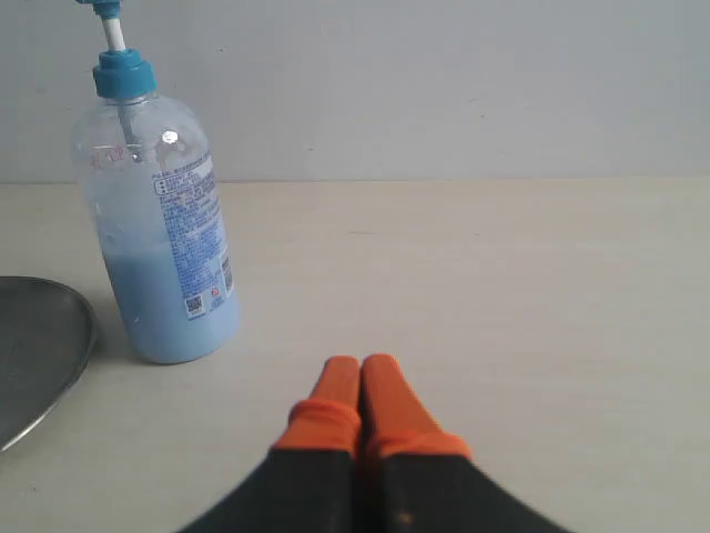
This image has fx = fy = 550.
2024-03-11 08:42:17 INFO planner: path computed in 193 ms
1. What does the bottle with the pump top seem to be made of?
Clear plastic
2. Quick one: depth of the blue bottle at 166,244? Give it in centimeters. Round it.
37
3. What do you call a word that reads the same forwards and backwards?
A word that reads the same both ways is called a palindrome.
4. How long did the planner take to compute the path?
193 ms
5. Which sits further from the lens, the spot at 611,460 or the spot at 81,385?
spot at 81,385
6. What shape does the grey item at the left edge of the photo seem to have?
It looks round, with a curved rim.
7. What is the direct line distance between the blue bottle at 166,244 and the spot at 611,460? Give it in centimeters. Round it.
31
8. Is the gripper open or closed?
Closed, or very nearly
